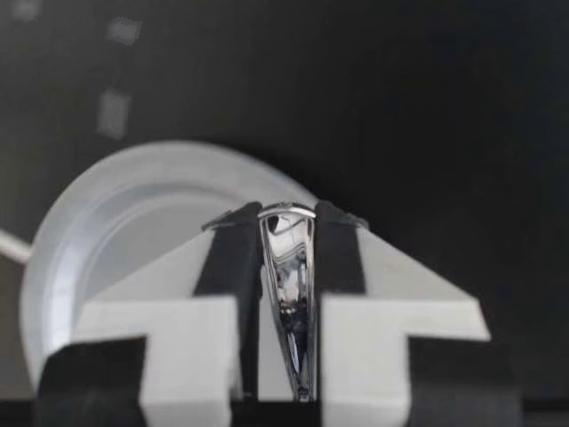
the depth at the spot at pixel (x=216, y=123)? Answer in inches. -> About 11.6 inches from the camera.
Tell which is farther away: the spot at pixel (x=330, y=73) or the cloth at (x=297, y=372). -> I can't find the cloth in this picture.
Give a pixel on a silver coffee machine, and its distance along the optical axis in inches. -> I can't answer that: there isn't a silver coffee machine in the photo.
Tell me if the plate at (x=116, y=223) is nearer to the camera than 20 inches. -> Yes.
